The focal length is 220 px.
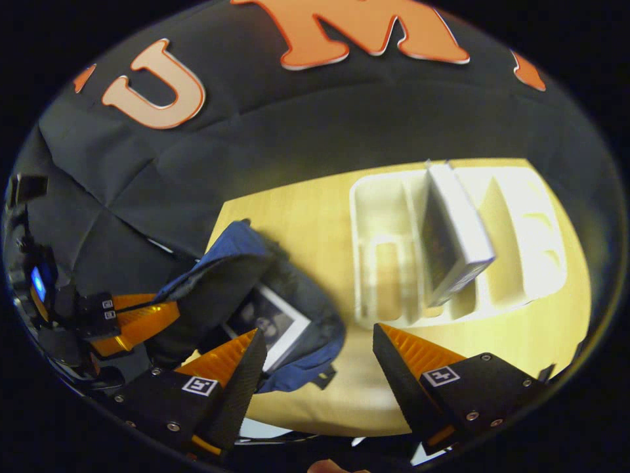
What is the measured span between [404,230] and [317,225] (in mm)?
216

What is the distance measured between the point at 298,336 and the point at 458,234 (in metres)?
0.321

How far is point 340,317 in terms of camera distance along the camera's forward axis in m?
0.379

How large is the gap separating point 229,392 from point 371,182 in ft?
1.063

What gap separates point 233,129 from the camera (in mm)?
411

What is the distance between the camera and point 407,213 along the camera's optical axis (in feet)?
1.198

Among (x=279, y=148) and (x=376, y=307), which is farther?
(x=279, y=148)

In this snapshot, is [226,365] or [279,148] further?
[279,148]

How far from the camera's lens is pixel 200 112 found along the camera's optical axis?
1.122 feet

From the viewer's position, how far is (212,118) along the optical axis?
0.368 meters

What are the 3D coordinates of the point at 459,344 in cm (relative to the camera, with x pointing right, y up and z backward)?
(25.8, -21.2, -25.8)

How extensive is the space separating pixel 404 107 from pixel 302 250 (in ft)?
1.437

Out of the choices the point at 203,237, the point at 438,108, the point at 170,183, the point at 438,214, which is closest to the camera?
the point at 438,214

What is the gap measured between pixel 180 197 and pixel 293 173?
39.0 centimetres

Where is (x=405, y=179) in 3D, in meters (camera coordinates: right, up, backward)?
(0.139, 0.099, -0.292)

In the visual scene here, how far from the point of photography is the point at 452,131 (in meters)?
0.355

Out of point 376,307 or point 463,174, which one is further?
point 376,307

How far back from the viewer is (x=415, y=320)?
1.031 feet

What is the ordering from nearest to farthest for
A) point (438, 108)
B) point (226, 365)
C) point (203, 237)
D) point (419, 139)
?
1. point (226, 365)
2. point (438, 108)
3. point (419, 139)
4. point (203, 237)

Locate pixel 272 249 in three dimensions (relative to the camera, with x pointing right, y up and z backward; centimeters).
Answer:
(-9.6, -3.4, -46.3)

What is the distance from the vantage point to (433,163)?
486 mm

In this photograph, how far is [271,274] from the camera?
0.431 metres

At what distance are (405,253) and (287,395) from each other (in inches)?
16.12
